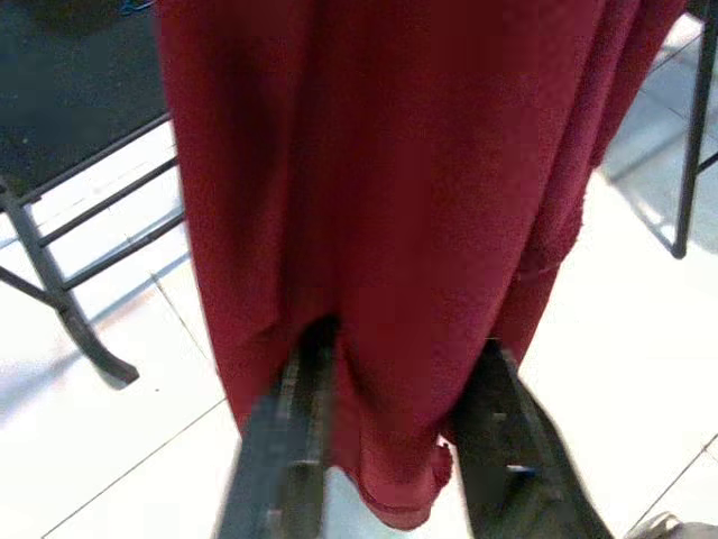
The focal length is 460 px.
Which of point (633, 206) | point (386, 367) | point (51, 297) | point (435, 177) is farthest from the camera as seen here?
point (633, 206)

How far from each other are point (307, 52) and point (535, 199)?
41 mm

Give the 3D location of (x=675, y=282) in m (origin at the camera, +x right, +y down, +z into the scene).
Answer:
(0.570, 0.027, 0.833)

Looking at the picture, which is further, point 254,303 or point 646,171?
point 646,171

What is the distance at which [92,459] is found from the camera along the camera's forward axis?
727 mm

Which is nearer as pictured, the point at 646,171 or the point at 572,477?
the point at 572,477

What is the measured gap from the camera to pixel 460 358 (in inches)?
2.99

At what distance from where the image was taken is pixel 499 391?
7.5cm

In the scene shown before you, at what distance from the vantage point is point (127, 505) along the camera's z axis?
697 millimetres

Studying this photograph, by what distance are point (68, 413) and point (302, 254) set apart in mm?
863

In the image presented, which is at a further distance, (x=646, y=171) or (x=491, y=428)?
(x=646, y=171)

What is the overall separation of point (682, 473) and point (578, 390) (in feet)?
0.601

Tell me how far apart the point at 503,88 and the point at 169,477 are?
811 millimetres

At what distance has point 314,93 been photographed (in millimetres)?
68

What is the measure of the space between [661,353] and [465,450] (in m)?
0.858

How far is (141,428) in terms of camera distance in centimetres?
74.5

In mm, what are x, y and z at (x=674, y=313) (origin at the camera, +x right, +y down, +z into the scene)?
(550, 82, 807)

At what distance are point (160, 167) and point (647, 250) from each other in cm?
91.9

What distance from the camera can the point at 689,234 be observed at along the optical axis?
878 mm

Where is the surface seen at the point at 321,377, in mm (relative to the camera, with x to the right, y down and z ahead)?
(-7, 18, 76)

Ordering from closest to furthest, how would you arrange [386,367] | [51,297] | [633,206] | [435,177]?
[435,177], [386,367], [51,297], [633,206]

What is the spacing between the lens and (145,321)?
2.705 feet

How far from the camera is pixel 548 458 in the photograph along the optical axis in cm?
6.6
